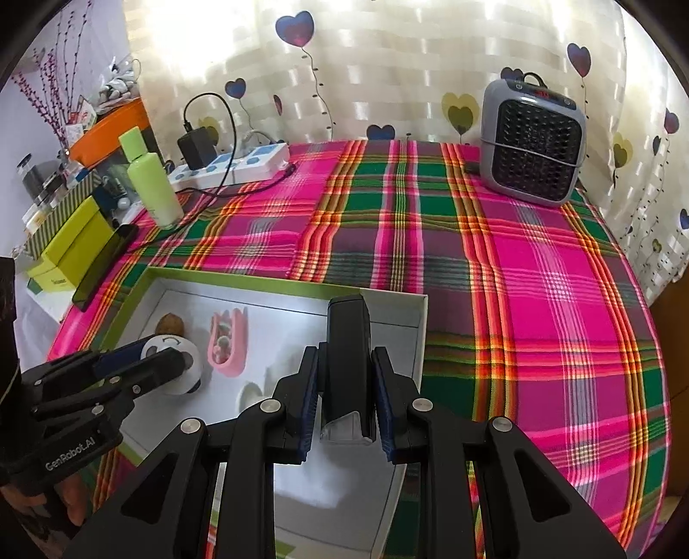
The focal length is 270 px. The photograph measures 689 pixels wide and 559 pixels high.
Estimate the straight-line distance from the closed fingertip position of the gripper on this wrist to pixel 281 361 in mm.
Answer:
55

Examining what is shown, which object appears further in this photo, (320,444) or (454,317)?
(454,317)

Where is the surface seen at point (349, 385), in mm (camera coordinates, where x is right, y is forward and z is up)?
(3, 100, -38)

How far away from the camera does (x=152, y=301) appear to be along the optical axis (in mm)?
207

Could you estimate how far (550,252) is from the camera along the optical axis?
0.611ft

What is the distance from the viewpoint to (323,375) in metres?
0.10

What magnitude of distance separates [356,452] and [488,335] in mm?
109

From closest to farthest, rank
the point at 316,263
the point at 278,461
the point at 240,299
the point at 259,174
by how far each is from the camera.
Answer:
the point at 278,461, the point at 240,299, the point at 316,263, the point at 259,174

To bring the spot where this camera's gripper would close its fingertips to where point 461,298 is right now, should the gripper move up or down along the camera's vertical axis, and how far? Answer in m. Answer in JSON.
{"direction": "up", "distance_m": 0.030}

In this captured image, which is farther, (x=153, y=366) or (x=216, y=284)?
(x=216, y=284)

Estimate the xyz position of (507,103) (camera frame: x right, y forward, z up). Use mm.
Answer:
(152, 164, 171)

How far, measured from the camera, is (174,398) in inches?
6.09

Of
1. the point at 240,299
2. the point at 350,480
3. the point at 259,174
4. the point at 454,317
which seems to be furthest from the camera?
the point at 259,174

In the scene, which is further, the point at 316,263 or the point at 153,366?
the point at 316,263

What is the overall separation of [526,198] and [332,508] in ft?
1.05

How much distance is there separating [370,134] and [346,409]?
401 mm

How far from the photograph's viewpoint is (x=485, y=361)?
0.14 meters

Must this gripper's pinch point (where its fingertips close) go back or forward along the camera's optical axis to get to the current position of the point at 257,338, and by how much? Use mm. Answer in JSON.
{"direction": "forward", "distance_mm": 48}

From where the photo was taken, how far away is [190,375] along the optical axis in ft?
0.47

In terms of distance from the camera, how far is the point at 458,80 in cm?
28.2

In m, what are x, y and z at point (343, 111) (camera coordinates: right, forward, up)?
(0.002, 0.363, 0.289)

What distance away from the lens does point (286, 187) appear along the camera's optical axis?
307 mm

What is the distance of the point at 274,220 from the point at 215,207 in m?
0.11

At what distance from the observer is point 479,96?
0.29 m

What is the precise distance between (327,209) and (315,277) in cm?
9.1

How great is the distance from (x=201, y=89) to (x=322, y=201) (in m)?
0.41

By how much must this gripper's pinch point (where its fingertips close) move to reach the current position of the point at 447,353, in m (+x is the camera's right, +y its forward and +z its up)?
(0.064, 0.023, -0.004)
